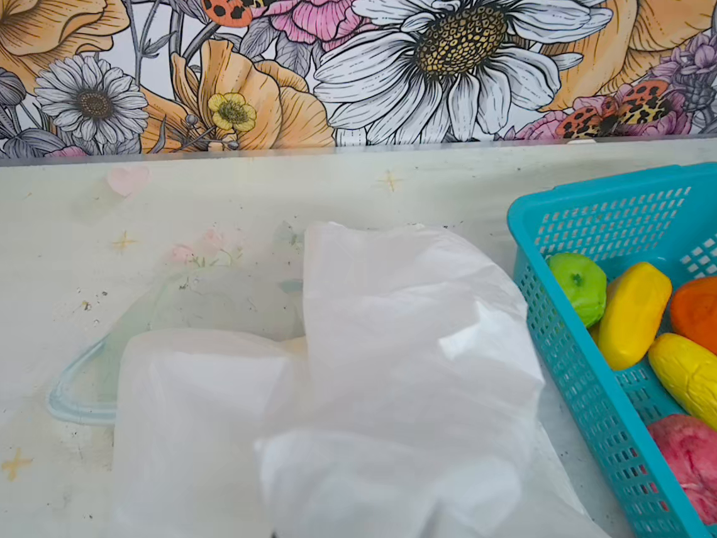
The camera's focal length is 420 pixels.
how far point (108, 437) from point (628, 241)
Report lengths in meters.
0.549 meters
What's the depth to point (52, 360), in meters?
0.388 meters
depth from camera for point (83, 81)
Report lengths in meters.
0.464 meters
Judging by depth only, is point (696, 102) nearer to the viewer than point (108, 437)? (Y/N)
N
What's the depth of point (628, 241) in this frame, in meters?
0.487 meters
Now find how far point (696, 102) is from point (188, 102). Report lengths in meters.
0.697 meters
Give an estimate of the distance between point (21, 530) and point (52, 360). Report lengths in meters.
0.132 meters
